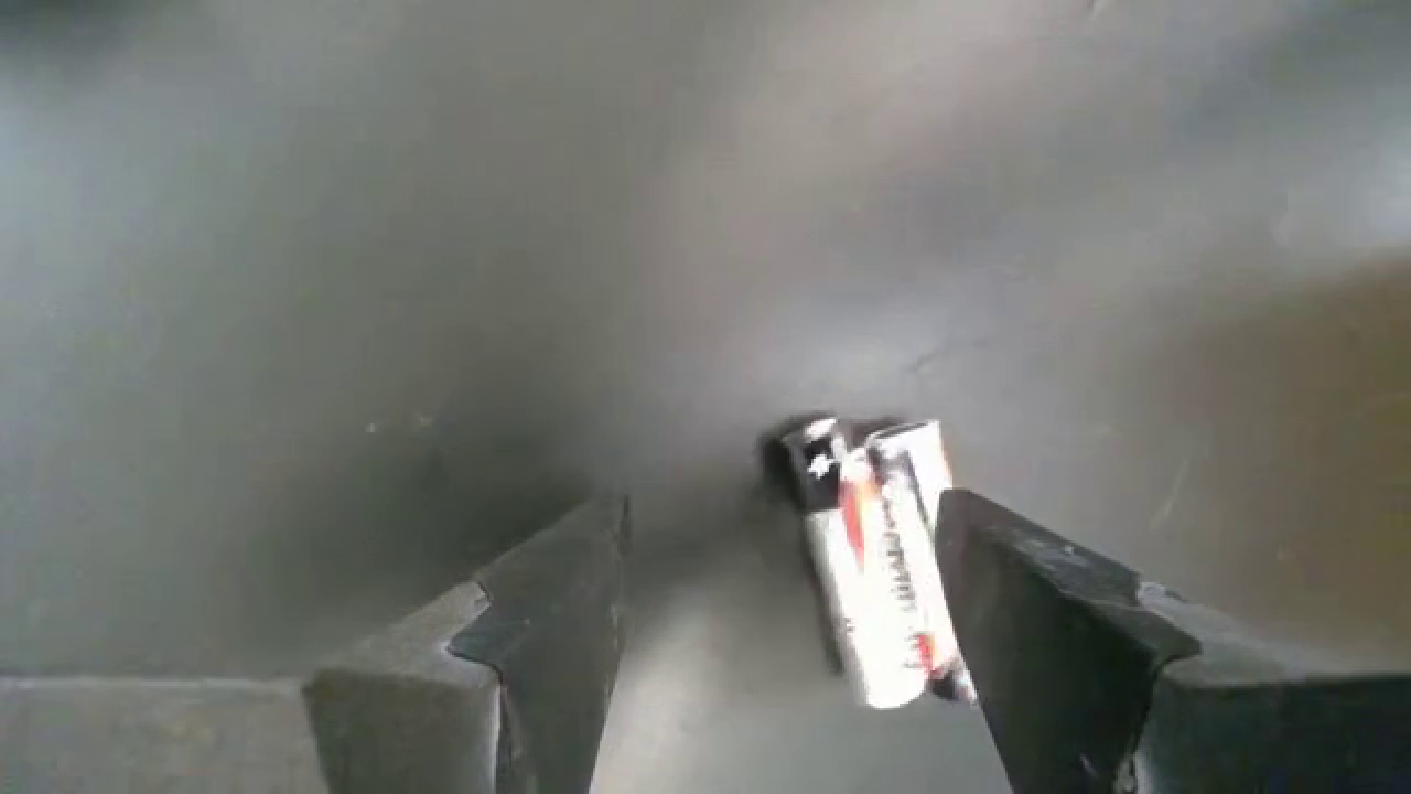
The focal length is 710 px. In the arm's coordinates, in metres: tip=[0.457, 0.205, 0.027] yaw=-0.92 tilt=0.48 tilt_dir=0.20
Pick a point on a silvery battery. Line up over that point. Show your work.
Silvery battery: at (854, 543)
Going straight down, the gripper lands at: (726, 505)
Offset right in the image ≈ 0.024 m
Offset up in the image ≈ -0.007 m
Image right, in the arm's axes = (cos(yaw), sin(yaw)) = (cos(-0.92), sin(-0.92)) = (0.606, -0.796)
Image up, in the arm's axes = (-sin(yaw), cos(yaw)) = (0.796, 0.606)
Move = offset right × image right + offset up × image up = 0.024 × (0.606, -0.796) + (-0.007) × (0.796, 0.606) = (0.009, -0.023) m
Goal = tip + move = (0.457, 0.205) + (0.009, -0.023) = (0.466, 0.182) m
Distance to move = √(0.009² + (-0.023)²) = 0.025 m
Lined up before moving (within 0.02 m)? 0.025 ≥ 0.02, so no
